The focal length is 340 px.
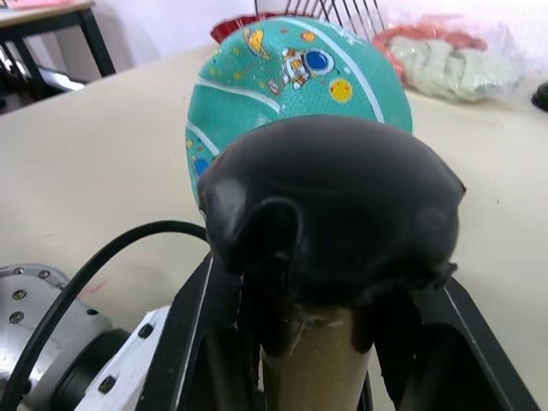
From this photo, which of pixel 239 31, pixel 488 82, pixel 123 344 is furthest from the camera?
pixel 488 82

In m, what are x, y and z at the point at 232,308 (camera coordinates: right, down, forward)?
(-0.008, 0.019, 0.062)

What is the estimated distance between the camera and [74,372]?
5.77 inches

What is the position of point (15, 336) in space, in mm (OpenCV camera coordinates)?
(-116, 60, 150)

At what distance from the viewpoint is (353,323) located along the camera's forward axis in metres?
0.07

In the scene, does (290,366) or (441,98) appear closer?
(290,366)

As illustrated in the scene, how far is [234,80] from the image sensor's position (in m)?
0.20

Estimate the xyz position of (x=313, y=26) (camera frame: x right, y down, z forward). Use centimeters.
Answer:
(2.1, -9.5, 17.9)

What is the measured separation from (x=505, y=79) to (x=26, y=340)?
54.6 centimetres

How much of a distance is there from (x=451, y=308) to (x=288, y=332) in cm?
3.2

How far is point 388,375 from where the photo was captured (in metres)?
0.07

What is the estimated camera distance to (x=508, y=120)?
1.386 ft

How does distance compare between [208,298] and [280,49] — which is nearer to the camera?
[208,298]

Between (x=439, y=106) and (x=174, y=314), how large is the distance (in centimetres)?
49.3

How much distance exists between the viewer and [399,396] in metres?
0.07

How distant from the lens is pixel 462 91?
425mm

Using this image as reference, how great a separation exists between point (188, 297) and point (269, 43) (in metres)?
0.15

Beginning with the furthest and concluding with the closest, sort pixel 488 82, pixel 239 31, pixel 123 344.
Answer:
pixel 488 82
pixel 239 31
pixel 123 344

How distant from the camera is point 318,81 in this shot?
0.17m

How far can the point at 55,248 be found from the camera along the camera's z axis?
11.85 inches

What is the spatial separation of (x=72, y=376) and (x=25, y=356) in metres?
0.03

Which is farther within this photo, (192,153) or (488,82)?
(488,82)

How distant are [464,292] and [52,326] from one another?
5.48 inches
